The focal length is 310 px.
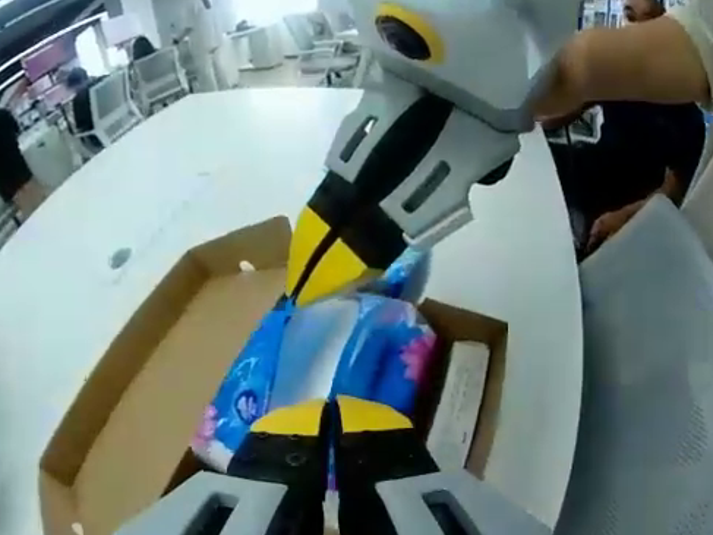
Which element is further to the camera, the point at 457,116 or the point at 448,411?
the point at 448,411

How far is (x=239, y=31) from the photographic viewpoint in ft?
10.813

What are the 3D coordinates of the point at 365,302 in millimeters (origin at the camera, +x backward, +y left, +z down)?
(-159, -5, 18)

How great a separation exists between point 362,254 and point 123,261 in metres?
0.401

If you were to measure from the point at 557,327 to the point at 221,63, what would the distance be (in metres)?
3.999

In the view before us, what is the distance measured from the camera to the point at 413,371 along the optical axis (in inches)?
6.74

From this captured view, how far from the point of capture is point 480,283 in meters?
0.318

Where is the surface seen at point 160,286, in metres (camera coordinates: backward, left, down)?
(-0.264, 0.194, 0.020)

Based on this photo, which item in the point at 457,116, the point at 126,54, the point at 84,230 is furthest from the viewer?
the point at 126,54

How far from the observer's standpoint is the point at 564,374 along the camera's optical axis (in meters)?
0.242

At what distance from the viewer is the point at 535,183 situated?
0.441m

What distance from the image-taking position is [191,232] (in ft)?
1.267

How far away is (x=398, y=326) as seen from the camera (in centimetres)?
17.3

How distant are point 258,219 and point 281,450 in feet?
1.193

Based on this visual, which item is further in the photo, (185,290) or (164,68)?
(164,68)

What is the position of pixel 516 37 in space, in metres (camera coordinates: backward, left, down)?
(-0.066, -0.051, -0.069)

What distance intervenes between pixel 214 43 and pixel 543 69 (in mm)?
3837

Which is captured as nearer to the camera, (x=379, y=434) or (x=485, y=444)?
(x=379, y=434)

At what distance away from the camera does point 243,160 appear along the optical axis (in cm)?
50.6

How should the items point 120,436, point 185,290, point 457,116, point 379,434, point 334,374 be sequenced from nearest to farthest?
point 379,434, point 457,116, point 334,374, point 120,436, point 185,290

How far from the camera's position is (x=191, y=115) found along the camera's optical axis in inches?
28.93

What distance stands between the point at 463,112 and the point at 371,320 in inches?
4.23

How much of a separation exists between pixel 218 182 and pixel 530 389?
518mm
